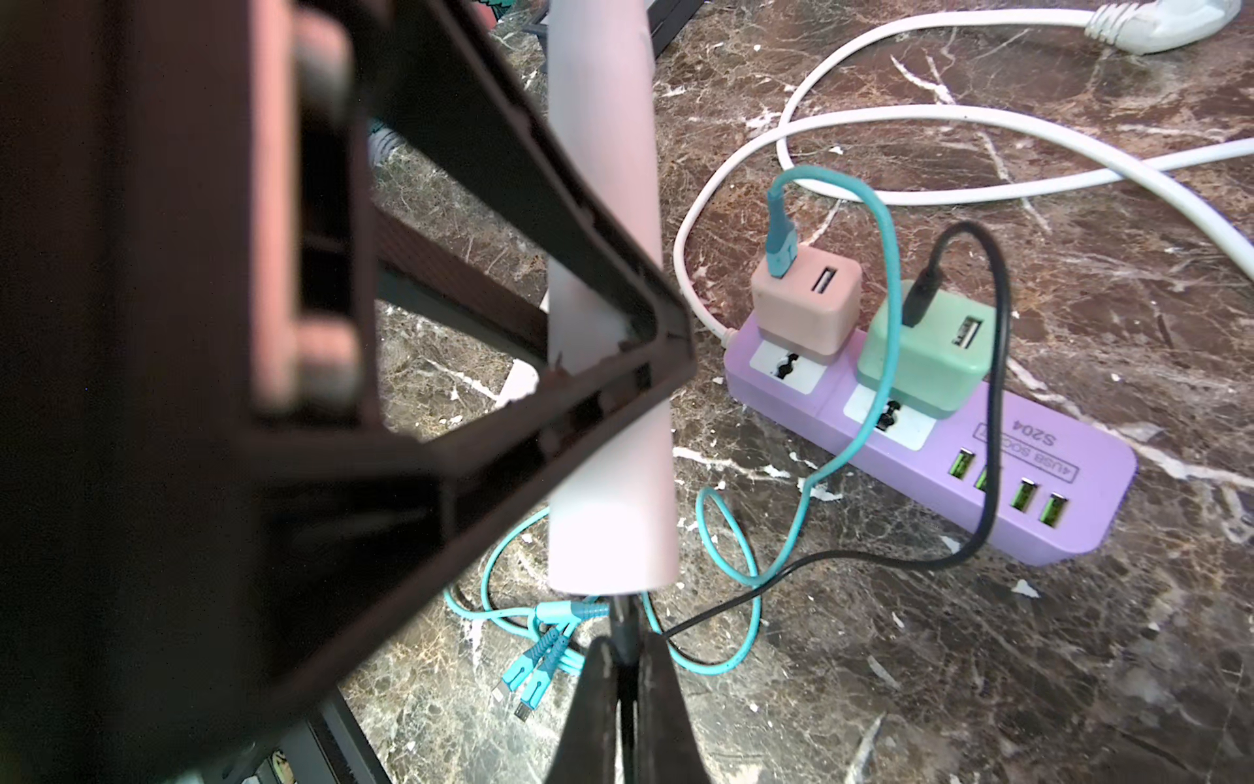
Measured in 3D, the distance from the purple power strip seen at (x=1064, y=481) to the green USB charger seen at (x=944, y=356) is 2.8 inches.
